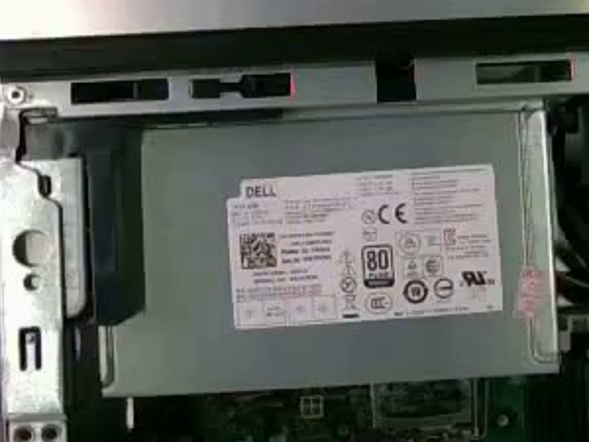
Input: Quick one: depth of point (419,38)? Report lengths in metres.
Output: about 0.208 metres
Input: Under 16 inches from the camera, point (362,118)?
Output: yes
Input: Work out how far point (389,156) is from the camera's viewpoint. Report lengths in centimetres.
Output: about 22.1 centimetres
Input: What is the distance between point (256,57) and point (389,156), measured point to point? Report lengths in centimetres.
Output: about 4.7 centimetres
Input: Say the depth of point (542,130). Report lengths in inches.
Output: about 8.6 inches
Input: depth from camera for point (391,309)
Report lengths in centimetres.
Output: about 22.4 centimetres
